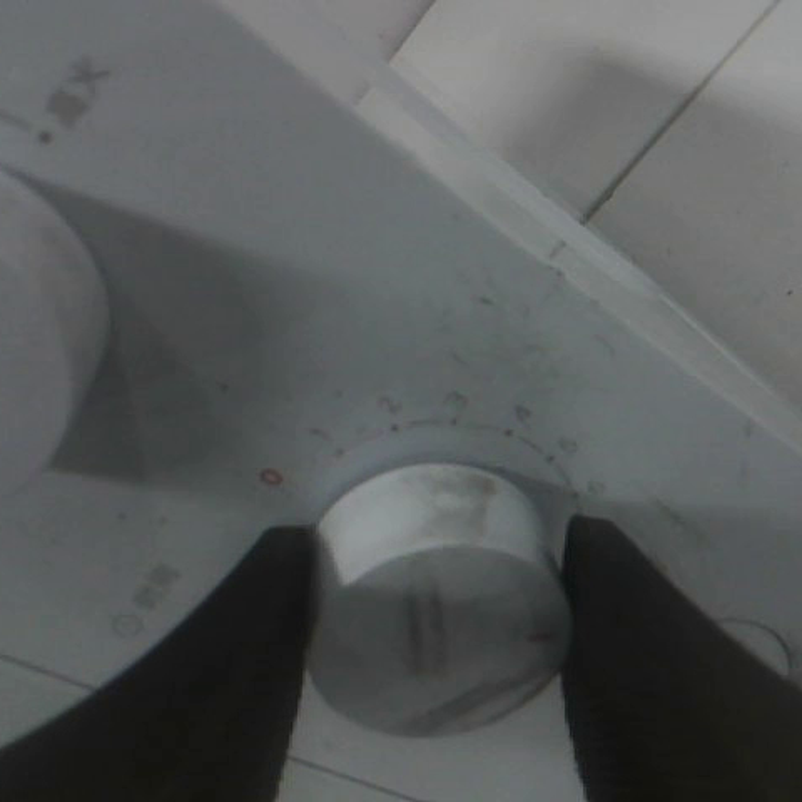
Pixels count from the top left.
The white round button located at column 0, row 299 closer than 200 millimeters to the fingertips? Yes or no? yes
